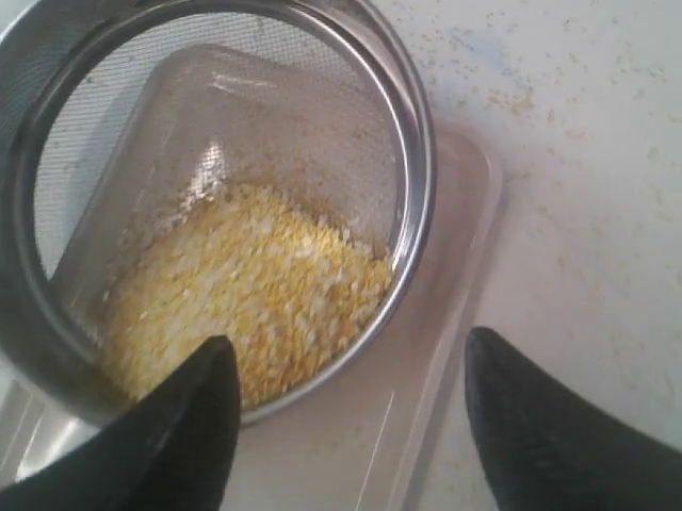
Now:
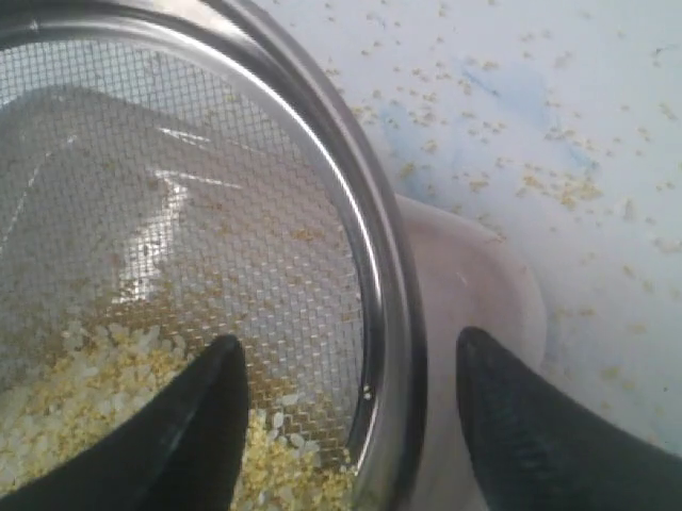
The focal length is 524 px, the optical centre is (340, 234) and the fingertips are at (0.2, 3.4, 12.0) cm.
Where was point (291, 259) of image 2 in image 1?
[350, 149]
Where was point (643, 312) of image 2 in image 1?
[560, 174]
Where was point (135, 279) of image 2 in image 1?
[251, 164]
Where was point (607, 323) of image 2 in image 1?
[539, 181]
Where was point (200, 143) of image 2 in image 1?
[291, 78]
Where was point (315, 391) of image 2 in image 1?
[365, 224]
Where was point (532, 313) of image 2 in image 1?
[495, 175]
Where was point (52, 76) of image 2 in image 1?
[199, 36]
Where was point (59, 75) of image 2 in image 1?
[203, 35]
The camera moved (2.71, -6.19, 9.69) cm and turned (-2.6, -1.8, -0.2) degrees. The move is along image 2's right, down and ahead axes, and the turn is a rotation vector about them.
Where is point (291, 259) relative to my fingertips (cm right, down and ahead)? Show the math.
In image 1: (350, 149)
Lens distortion: small
With the camera's turn undone = (350, 149) rotated by (2.6, 1.8, 0.2) degrees = (367, 124)
Disparity in y = 124 - 259 = -135 px
Pixels from centre = 124 - 234 = -110 px
Depth = (focal length · move down - pixels from centre · move ahead) / disparity = (524 · (-6.19) - (-110) · 9.69) / (-135) = (-3243.56 - (-1065.9)) / (-135) = -2177.66 / (-135) = 16.1 cm
Right of the camera = (x - centre x) · depth / focal length = (291 - 340) · 16.1 / 524 = -1.5 cm
Down from the camera = (y - centre y) · depth / focal length = (259 - 234) · 16.1 / 524 = 0.8 cm
Offset = (right, down, depth) - fingertips = (-1.5, 0.8, 16.1) - (0.2, 3.4, 12.0) = (-1.7, -2.6, 4.1) cm
Between the fingers? no
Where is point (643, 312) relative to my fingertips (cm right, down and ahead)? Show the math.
In image 1: (560, 174)
Lens distortion: small
With the camera's turn undone = (560, 174) rotated by (2.6, 1.8, 0.2) degrees = (581, 150)
Disparity in y = 150 - 312 = -162 px
Pixels from centre = 150 - 234 = -84 px
Depth = (focal length · move down - pixels from centre · move ahead) / disparity = (524 · (-6.19) - (-84) · 9.69) / (-162) = (-3243.56 - (-813.96)) / (-162) = -2429.6 / (-162) = 15.0 cm
Right of the camera = (x - centre x) · depth / focal length = (643 - 340) · 15.0 / 524 = 8.7 cm
Down from the camera = (y - centre y) · depth / focal length = (312 - 234) · 15.0 / 524 = 2.2 cm
Offset = (right, down, depth) - fingertips = (8.7, 2.2, 15.0) - (0.2, 3.4, 12.0) = (8.5, -1.2, 3.0) cm
Between the fingers? no
